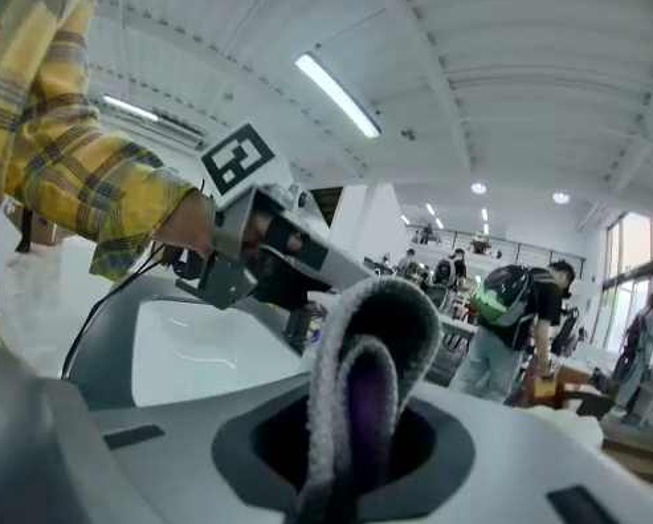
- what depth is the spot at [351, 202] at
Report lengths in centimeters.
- 427.5 centimeters
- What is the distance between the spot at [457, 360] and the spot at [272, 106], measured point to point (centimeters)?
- 428.2 centimeters
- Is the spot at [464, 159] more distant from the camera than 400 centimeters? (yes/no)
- no
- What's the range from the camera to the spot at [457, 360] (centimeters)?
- 191.3 centimeters
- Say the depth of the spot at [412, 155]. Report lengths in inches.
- 108.0 inches
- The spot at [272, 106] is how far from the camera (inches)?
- 102.2 inches
